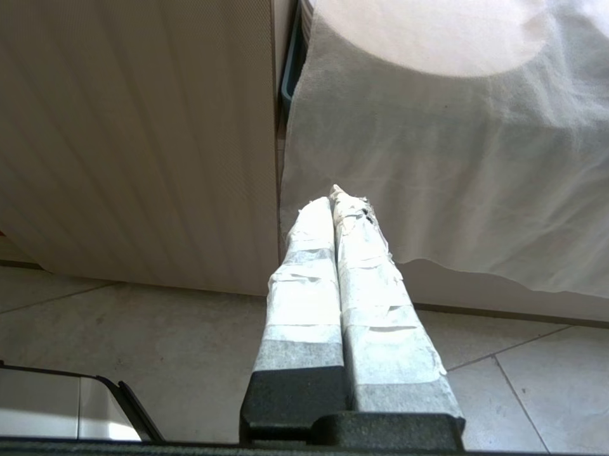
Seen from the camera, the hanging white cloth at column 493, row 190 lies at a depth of four hundred six millimetres.
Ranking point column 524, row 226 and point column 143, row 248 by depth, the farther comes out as point column 143, row 248.
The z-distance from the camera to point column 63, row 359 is six hundred fifty-nine millimetres.
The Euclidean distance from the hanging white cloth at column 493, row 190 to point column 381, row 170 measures one hundred fifteen millimetres.
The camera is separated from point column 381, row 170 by four hundred two millimetres.
